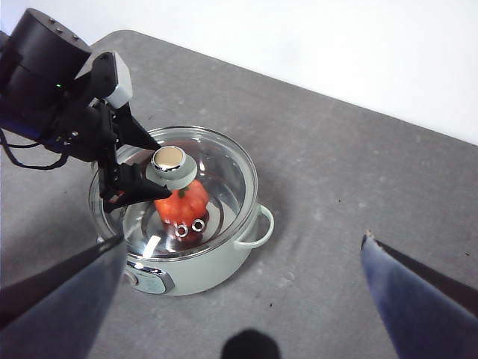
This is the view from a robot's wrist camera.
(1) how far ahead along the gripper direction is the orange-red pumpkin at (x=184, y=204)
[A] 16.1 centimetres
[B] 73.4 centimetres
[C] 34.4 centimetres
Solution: [C] 34.4 centimetres
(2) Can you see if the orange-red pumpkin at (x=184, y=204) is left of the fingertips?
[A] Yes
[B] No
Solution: [A] Yes
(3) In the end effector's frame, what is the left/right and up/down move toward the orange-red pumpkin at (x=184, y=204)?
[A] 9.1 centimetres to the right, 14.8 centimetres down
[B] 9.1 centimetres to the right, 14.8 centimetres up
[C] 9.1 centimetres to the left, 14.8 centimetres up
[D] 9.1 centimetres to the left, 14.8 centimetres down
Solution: [D] 9.1 centimetres to the left, 14.8 centimetres down
